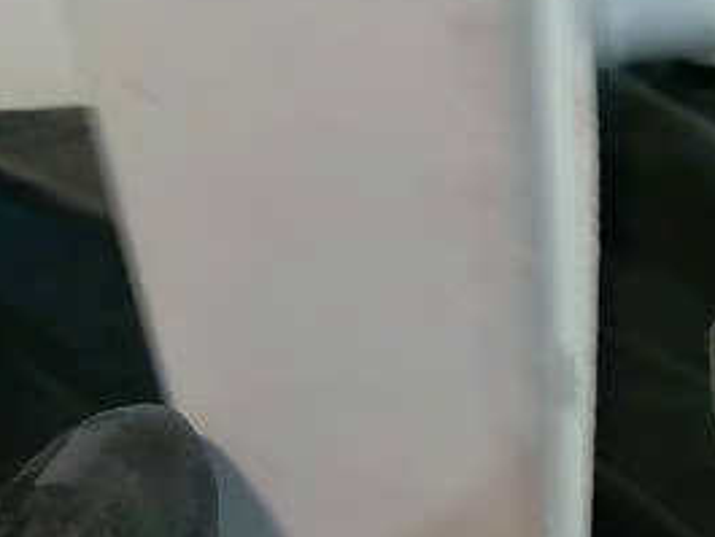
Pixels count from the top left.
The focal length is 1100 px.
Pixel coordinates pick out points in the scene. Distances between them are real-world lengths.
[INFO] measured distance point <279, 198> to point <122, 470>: 2.6 centimetres.
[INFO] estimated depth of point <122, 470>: 7.6 centimetres.
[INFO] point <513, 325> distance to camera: 9.2 centimetres.
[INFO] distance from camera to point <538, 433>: 9.8 centimetres.
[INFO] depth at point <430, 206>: 8.9 centimetres.
